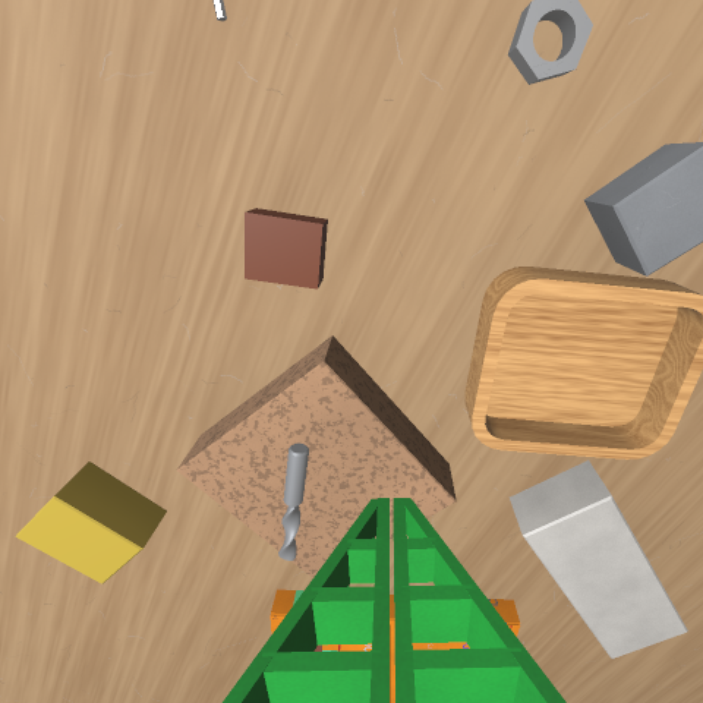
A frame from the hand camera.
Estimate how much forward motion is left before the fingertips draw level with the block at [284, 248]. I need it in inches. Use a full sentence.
To be level with the block at [284, 248], the gripper must still advance 4.4 inches.
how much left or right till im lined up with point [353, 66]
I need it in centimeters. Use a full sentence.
The sideways correction needed to align the end effector with point [353, 66] is 1.5 centimeters to the left.
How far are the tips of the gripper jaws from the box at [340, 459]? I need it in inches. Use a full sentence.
The Euclidean distance from the gripper fingertips to the box at [340, 459] is 4.5 inches.
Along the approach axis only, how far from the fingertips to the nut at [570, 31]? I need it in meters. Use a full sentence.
The along-axis distance from the fingertips to the nut at [570, 31] works out to 0.119 meters.
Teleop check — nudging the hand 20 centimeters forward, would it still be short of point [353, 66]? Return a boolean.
False
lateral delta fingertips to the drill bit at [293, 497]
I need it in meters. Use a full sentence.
Laterally, the drill bit at [293, 497] lies away from the gripper tips by 0.050 meters to the left.
